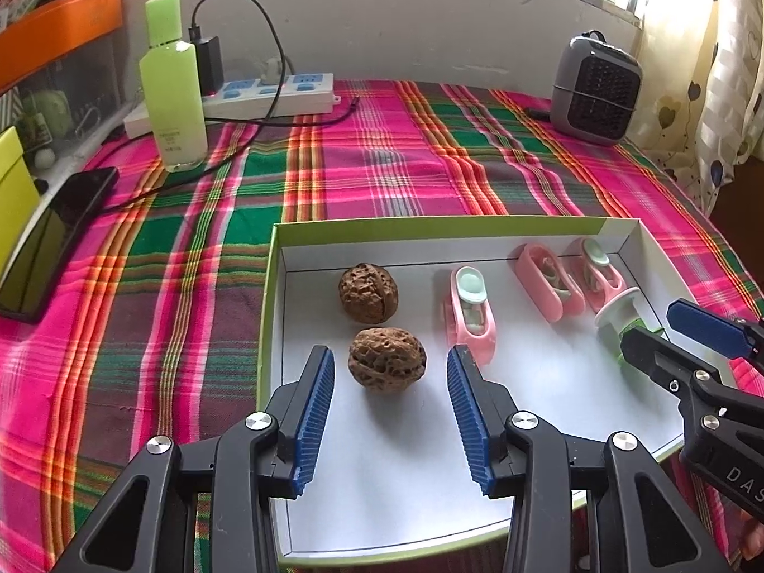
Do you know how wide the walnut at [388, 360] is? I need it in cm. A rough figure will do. 3cm.
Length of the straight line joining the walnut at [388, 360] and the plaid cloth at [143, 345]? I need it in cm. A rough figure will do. 13cm.
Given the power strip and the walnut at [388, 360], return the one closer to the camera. The walnut.
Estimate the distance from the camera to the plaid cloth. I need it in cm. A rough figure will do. 15cm.
